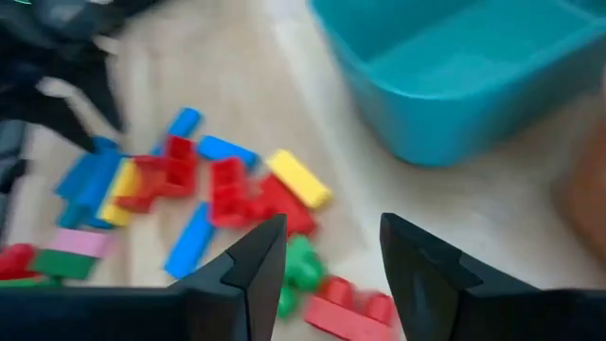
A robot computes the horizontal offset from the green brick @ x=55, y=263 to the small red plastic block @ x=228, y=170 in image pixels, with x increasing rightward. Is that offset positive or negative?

positive

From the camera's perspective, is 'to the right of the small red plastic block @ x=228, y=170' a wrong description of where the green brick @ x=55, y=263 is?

yes

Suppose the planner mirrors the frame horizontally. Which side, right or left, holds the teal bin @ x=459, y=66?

left

